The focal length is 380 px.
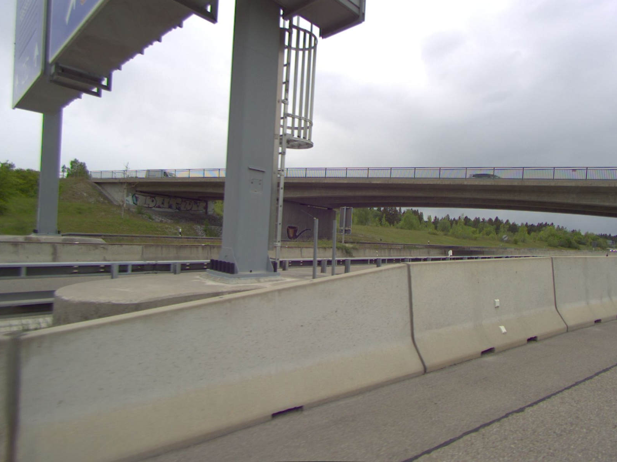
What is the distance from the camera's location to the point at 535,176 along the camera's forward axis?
3465 cm

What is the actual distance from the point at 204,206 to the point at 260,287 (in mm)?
63847

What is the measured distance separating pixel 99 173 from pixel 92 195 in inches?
214

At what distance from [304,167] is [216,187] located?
1445 centimetres

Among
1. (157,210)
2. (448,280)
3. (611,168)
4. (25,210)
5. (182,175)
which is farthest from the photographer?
(157,210)

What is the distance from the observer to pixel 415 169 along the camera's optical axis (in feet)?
128

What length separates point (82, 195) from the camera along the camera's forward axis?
2147 inches

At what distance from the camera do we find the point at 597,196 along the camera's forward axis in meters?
34.1

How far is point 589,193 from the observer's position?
3447 centimetres

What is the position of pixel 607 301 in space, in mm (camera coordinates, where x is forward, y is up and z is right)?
(7270, -1342, 5883)

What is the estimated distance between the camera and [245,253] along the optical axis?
5.80 metres

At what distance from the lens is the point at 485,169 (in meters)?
36.3

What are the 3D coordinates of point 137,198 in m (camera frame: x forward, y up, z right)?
(58.86, 4.75, -26.01)

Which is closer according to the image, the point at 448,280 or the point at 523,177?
the point at 448,280

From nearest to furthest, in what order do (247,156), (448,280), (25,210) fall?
(448,280)
(247,156)
(25,210)

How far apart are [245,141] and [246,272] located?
6.23ft

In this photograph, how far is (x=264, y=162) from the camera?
5963mm

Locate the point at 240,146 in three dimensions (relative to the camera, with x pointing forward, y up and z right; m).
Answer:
(5.68, 1.21, -1.00)

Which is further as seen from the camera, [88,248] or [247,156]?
[88,248]

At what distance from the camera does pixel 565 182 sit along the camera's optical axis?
33.4 metres

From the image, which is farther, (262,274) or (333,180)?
(333,180)

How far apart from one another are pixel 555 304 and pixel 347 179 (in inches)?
1438

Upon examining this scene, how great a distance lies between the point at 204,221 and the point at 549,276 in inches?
2321
